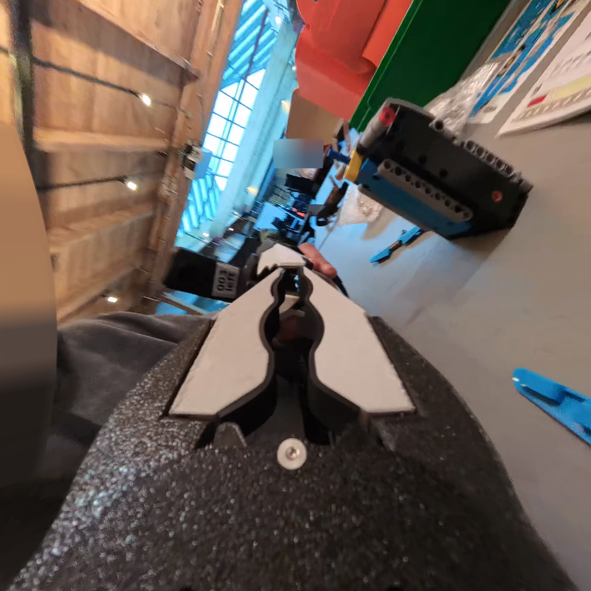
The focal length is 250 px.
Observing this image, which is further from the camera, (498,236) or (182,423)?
(498,236)

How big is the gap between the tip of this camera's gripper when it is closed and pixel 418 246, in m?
0.17

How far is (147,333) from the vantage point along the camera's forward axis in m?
0.39

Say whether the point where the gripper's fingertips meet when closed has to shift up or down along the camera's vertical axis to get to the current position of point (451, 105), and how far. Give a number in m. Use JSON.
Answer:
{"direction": "up", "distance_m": 0.190}

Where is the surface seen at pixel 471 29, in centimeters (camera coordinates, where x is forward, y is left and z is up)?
(33.7, -24.0, 36.2)

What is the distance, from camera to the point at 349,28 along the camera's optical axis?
49.3 centimetres

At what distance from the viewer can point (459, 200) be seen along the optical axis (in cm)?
16.3

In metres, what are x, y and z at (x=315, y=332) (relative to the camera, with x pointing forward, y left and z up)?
(0.105, -0.008, -0.016)

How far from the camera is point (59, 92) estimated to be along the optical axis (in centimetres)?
260.1

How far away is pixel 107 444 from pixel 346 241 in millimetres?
505

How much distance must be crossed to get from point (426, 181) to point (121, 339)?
0.39 meters

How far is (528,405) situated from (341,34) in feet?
2.26

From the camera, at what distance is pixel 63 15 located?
231.6 centimetres

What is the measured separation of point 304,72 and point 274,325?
2.470ft

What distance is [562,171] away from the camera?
15.0 centimetres

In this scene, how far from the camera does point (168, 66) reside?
147.84 inches

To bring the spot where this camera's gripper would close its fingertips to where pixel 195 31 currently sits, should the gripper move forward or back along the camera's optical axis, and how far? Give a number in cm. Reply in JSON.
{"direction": "forward", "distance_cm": 380.4}

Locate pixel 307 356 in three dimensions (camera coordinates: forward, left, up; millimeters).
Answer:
(335, -17, -83)

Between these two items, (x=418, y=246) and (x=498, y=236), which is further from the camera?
(x=418, y=246)

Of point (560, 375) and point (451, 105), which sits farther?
point (451, 105)

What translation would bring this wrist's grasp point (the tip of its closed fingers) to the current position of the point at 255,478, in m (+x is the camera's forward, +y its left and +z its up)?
(-0.104, 0.007, -0.050)

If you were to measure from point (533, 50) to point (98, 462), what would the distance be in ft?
1.36

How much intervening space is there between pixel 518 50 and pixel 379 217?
0.21 meters

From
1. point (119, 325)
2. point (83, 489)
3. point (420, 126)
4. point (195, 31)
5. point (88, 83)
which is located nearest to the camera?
point (83, 489)

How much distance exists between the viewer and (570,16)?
0.20 meters

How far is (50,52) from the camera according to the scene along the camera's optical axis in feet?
7.73

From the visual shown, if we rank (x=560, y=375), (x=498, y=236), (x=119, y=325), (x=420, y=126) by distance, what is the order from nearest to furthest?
(x=560, y=375), (x=420, y=126), (x=498, y=236), (x=119, y=325)
